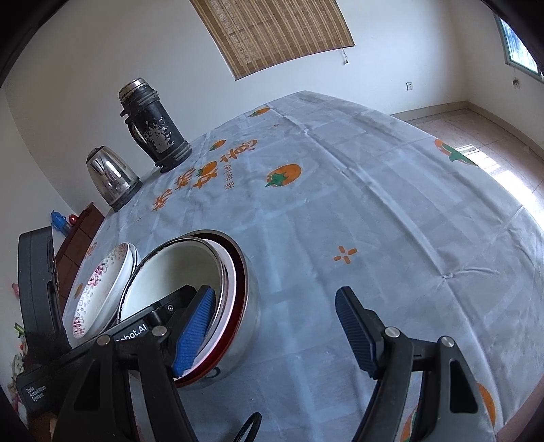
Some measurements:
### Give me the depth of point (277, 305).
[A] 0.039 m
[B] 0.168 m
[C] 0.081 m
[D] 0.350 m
[B]

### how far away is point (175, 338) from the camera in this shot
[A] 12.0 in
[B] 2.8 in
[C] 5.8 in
[B]

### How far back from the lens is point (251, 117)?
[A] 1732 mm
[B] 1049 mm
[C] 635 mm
[C]

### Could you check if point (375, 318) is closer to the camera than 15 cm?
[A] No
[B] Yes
[B]

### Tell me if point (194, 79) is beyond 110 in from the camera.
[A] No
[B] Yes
[A]

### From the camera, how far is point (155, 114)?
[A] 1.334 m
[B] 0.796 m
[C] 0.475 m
[C]

